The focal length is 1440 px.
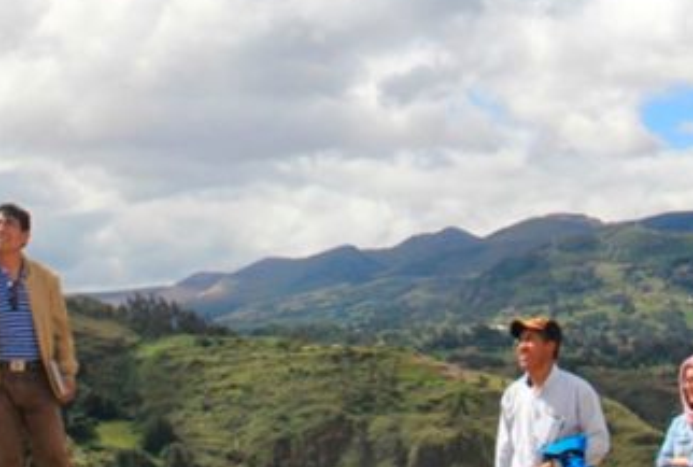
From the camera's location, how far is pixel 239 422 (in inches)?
1982

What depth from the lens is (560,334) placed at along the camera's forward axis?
300 inches

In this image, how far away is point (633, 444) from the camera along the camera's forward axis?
1854 inches

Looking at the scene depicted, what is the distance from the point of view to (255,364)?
5747cm

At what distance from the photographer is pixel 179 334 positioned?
6284cm

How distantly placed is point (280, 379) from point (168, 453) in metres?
14.8

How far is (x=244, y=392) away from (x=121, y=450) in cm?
1466

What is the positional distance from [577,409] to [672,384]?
6348 centimetres

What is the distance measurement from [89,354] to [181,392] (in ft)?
11.8

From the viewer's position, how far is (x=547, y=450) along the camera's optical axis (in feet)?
24.2

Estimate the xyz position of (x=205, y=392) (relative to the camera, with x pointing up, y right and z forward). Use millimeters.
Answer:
(-5791, -5136, 52832)

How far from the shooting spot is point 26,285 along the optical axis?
25.7ft

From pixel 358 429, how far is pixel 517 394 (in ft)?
144

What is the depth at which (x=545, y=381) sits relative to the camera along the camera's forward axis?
7.52 m

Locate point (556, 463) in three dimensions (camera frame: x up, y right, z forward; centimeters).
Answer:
(-116, 106, 734)

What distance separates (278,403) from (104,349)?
22.7 feet

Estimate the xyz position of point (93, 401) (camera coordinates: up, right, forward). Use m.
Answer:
(-5.33, -8.05, 46.14)

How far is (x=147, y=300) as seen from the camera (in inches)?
2892
